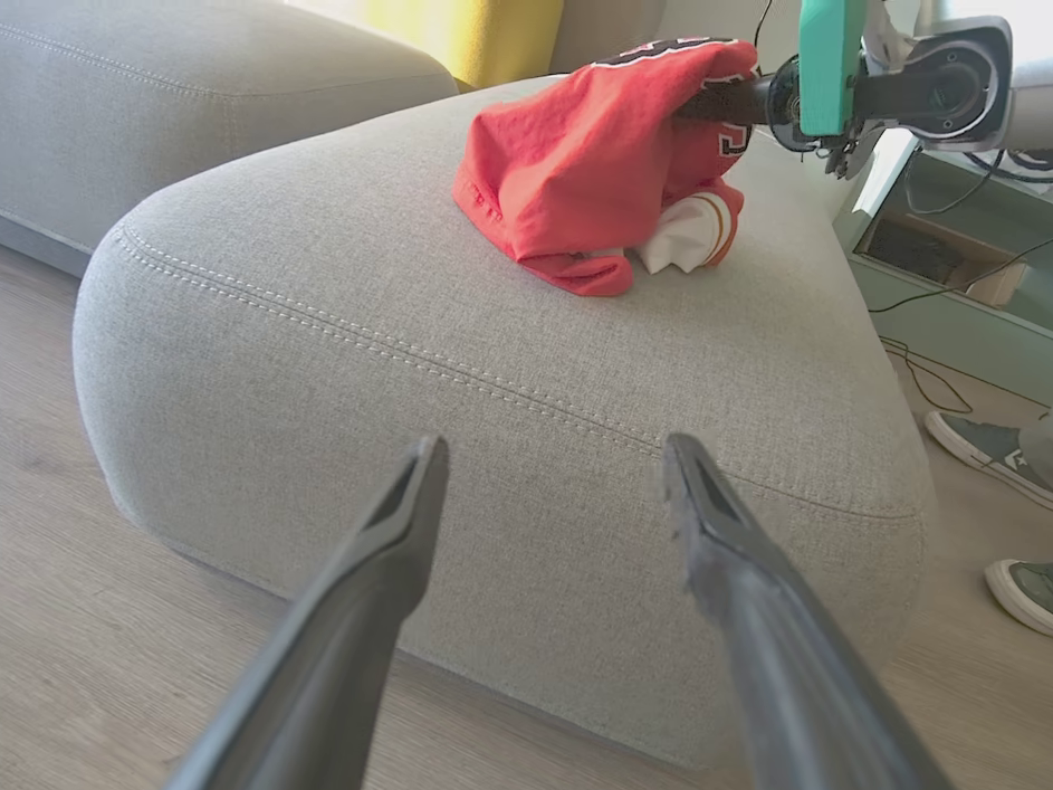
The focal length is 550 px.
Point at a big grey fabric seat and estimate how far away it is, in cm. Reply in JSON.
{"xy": [485, 447], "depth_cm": 28.0}
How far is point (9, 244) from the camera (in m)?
0.737
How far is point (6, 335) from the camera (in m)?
0.651
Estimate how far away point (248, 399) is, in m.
0.303
